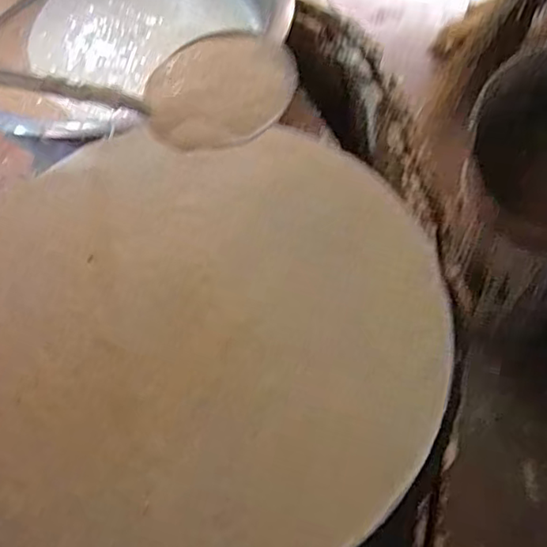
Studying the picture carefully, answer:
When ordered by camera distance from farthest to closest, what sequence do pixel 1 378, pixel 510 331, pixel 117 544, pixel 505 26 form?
1. pixel 505 26
2. pixel 510 331
3. pixel 1 378
4. pixel 117 544

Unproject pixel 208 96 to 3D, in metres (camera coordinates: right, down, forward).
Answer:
(-0.042, -0.113, 0.388)

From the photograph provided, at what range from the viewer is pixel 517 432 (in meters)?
1.341

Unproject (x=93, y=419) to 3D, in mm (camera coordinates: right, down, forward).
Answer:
(-121, 95, 432)

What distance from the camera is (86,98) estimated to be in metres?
0.345

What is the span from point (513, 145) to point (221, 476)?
1170 millimetres

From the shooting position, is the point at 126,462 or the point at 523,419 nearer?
the point at 126,462

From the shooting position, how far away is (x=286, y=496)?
40.8cm

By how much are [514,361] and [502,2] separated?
1035 millimetres

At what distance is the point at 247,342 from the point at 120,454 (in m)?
0.110

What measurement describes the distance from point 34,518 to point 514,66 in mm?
935

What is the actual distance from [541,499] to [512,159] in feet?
2.228

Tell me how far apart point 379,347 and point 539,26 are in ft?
5.335

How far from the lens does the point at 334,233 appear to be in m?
0.502

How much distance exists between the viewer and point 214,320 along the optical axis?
1.511 feet

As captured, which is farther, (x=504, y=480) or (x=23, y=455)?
(x=504, y=480)

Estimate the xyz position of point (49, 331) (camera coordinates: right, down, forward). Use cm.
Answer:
(-16.6, 4.1, 46.6)

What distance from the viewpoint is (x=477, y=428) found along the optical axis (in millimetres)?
1364

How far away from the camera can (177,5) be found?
0.972m

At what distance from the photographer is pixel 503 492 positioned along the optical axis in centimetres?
129.8

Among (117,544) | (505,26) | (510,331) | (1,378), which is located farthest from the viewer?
(505,26)

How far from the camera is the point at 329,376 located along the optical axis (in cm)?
44.9
